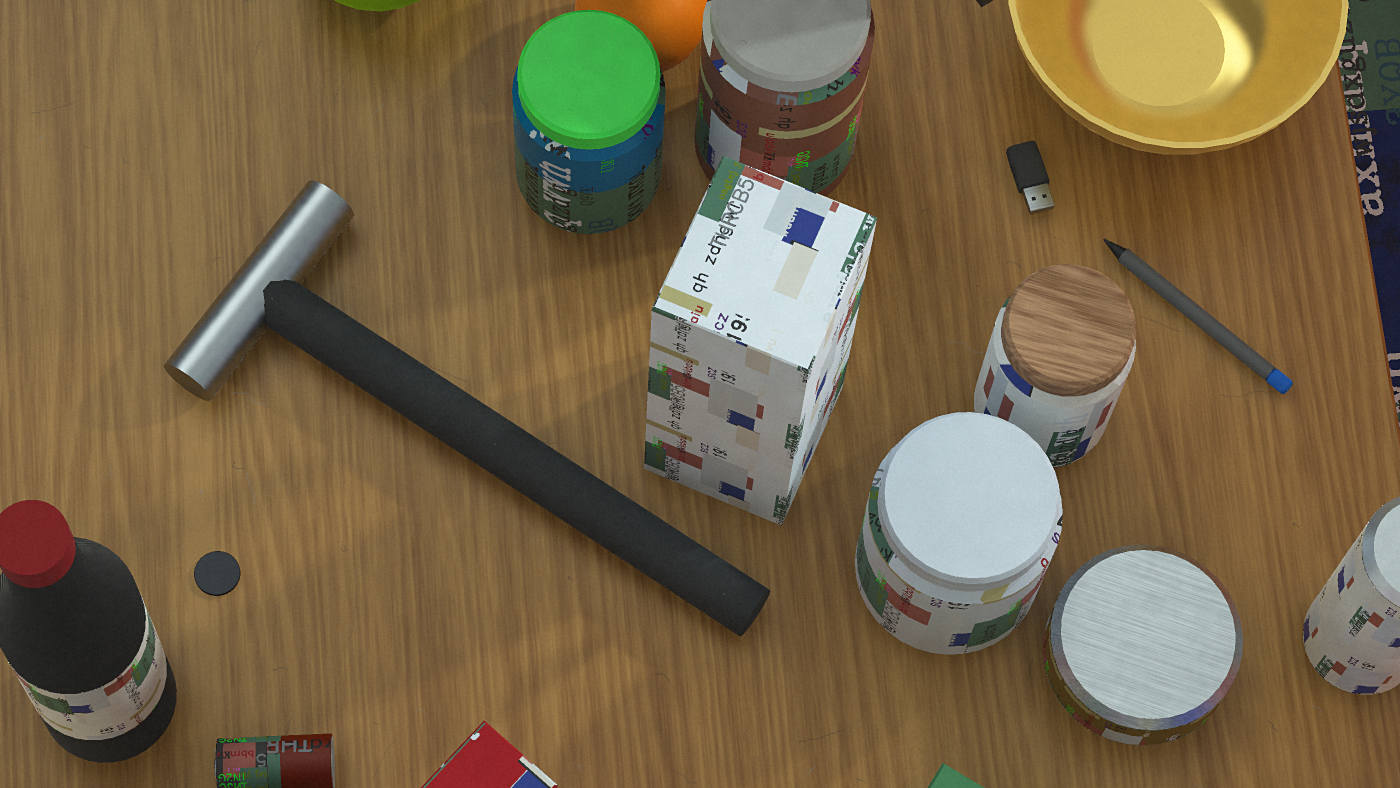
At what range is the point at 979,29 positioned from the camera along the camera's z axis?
1.65m

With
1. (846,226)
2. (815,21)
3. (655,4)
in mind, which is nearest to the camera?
(846,226)

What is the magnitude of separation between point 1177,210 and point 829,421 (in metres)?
0.20

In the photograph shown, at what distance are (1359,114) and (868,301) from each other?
2.679 ft

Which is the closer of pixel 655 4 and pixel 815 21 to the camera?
pixel 815 21

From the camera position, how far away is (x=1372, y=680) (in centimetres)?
151.2

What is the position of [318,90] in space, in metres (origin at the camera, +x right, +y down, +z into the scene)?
(-0.180, -0.143, 1.625)

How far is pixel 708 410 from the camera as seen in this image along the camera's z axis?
1459mm

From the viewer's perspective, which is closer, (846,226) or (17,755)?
(846,226)

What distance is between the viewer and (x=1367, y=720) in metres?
1.53

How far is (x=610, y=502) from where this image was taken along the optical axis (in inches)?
60.34

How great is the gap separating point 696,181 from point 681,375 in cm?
20.3

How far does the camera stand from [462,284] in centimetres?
159.4

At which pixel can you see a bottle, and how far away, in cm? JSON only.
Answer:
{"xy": [80, 638], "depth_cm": 136.4}

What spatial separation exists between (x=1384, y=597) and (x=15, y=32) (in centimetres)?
69.2

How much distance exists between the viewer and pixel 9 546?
1.30 metres

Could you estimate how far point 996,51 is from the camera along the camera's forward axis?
164.4 cm

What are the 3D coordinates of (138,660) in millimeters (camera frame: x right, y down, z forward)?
(-231, 110, 1416)
